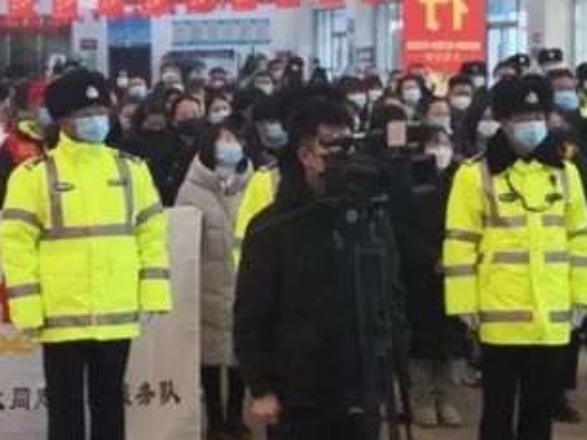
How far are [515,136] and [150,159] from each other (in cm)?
296

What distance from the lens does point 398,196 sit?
6.51 m

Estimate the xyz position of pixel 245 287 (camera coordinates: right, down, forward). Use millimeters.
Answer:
(-136, 189, 3979)

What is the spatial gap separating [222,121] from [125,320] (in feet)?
8.98

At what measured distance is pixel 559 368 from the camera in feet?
17.9

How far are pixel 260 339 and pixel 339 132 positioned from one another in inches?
24.2

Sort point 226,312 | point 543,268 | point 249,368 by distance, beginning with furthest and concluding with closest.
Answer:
point 226,312 → point 543,268 → point 249,368

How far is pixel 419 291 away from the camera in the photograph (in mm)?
6691

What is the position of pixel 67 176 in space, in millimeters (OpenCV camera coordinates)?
(-814, -155, 5073)

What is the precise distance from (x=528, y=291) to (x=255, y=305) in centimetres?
171

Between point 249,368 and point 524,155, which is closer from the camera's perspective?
point 249,368

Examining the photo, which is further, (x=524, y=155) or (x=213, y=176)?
(x=213, y=176)

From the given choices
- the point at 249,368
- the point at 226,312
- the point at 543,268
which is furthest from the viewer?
the point at 226,312

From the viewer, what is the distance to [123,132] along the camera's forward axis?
861 centimetres

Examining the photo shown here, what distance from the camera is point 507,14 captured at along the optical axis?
1024 inches

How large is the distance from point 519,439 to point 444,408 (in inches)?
45.6

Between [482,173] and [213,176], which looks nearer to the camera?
[482,173]

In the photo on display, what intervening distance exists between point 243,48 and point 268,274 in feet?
99.4

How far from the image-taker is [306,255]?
155 inches

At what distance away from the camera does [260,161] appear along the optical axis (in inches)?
271

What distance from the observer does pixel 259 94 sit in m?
7.84

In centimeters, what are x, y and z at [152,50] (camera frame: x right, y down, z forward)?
(-345, -412, 3442)

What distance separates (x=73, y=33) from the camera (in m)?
34.5
